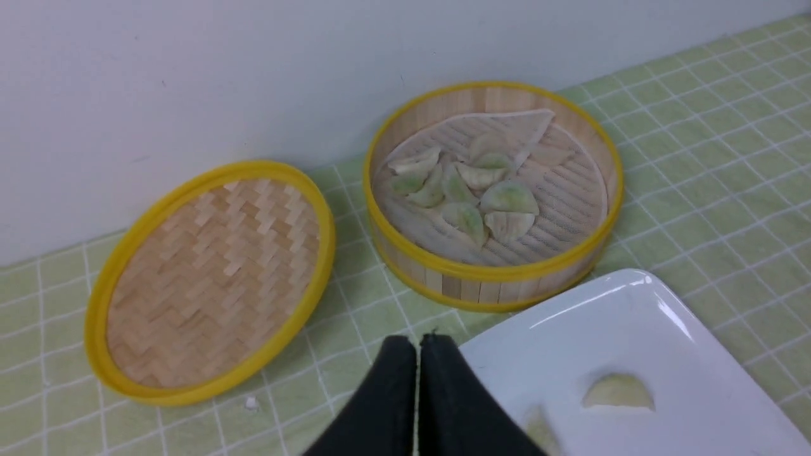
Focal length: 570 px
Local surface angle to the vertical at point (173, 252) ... 79 deg
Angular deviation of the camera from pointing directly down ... 37 deg
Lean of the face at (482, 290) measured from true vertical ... 2 deg
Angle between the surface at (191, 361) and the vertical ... 68 deg
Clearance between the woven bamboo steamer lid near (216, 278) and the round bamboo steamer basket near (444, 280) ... 0.04m
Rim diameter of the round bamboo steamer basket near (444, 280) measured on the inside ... 0.25m
